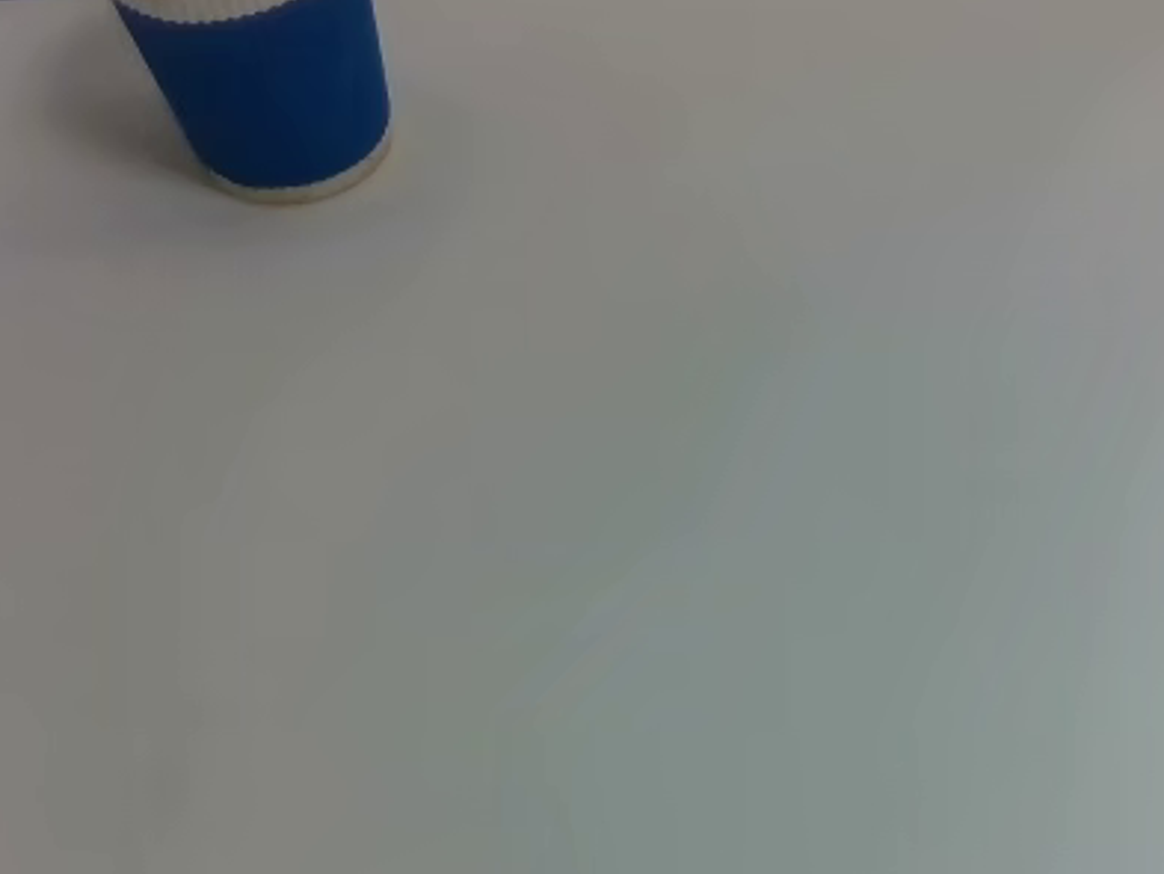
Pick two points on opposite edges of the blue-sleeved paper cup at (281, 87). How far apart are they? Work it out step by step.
Actual span ≈ 5.9 cm
Endpoints: (161, 87), (386, 87)
Span in the image = 386 - 161 = 225 px
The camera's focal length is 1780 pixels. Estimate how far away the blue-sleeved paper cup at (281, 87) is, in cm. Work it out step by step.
Distance = focal length × actual span / span in the image = 1780 × 5.9 / 225 = 46.7 cm
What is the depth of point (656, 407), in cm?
45.5
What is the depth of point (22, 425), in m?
0.461
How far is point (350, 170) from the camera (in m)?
0.511
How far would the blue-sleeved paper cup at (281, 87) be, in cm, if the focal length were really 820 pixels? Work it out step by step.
Distance = focal length × actual span / span in the image = 820 × 5.9 / 225 = 21.5 cm
